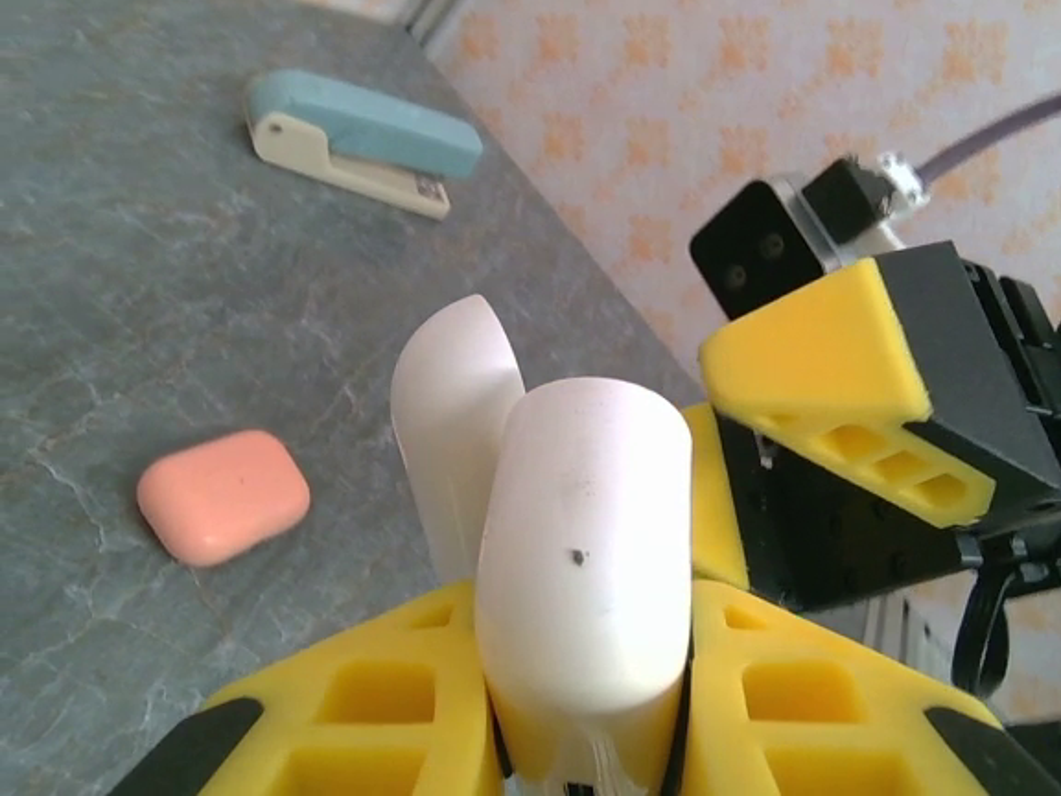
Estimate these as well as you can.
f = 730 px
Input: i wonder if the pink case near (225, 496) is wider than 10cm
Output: No.
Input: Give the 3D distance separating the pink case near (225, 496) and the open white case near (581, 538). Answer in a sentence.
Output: The distance is about 24.7cm.
